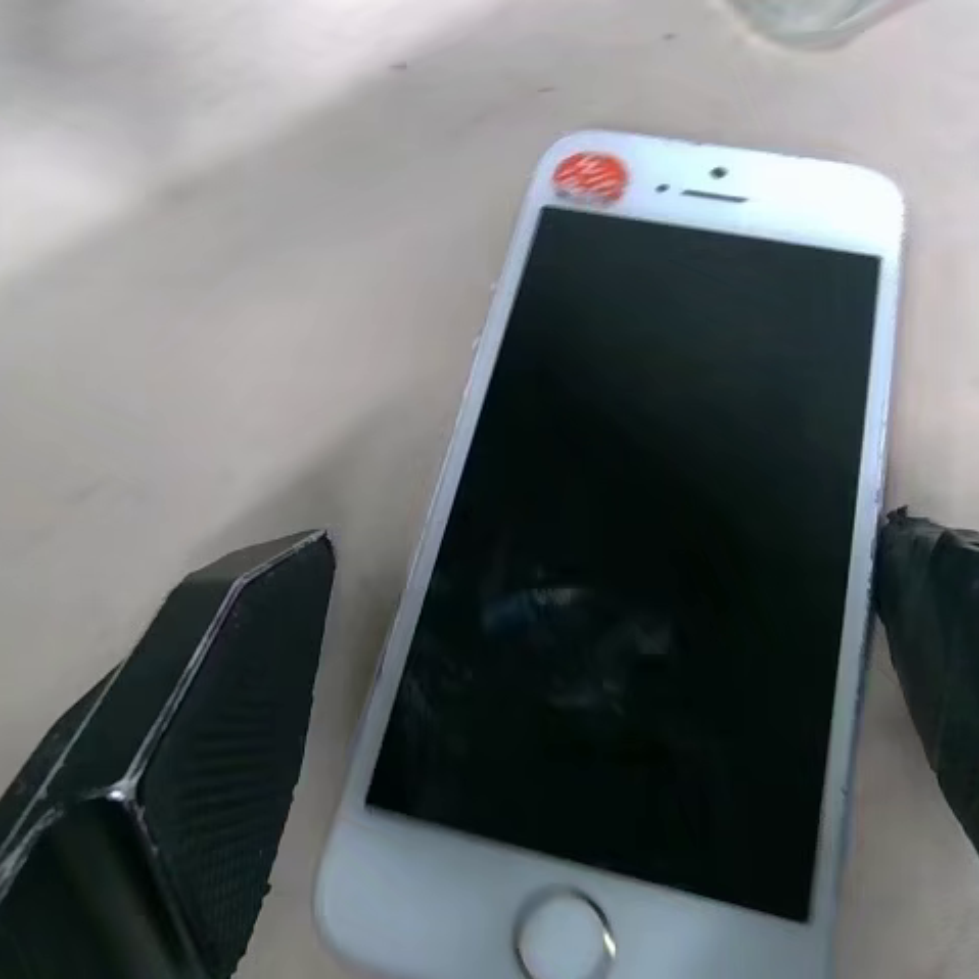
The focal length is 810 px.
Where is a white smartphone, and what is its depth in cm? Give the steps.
Pixel: (608, 552)
Opposite edges: (420, 545), (869, 595)
Span in pixels = sqrt((869 - 420)^2 + (595 - 545)^2) = 452 px
Physical span: about 5.2 cm
Depth = focal length * physical span / span in pixels = 810 * 5.2 / 452 = 9.3 cm
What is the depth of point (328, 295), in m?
0.123
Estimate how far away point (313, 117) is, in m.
0.136
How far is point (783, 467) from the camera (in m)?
0.097
